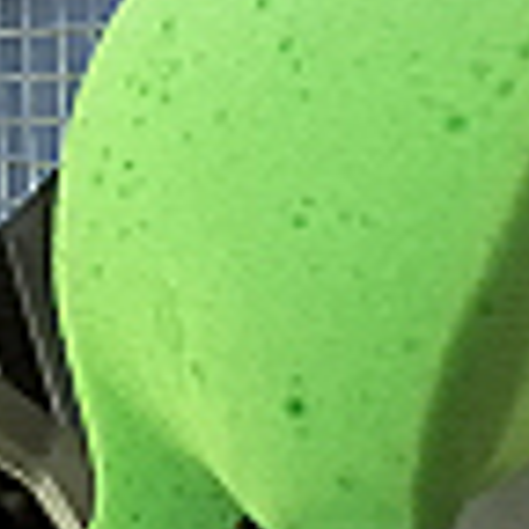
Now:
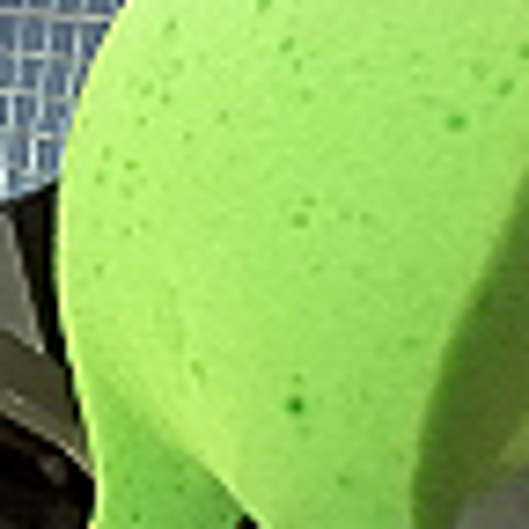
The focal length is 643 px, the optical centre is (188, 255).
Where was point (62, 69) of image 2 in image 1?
[17, 90]
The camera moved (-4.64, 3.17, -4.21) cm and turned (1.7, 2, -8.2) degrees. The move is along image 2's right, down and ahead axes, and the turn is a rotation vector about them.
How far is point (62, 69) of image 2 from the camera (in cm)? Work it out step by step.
Same point in image 1: (17, 90)
Lens distortion: small
With the camera's turn undone = (17, 90) rotated by (-1.7, -2, 8.2) degrees = (18, 84)
Disparity in x = 18 - 62 = -44 px
Pixels from centre = 18 - 188 = -170 px
Depth = (focal length * move right - pixels from centre * move ahead) / disparity = (643 * (-4.64) - (-170) * (-4.21)) / (-44) = (-2983.52 - 715.7) / (-44) = -3699.22 / (-44) = 84.1 cm
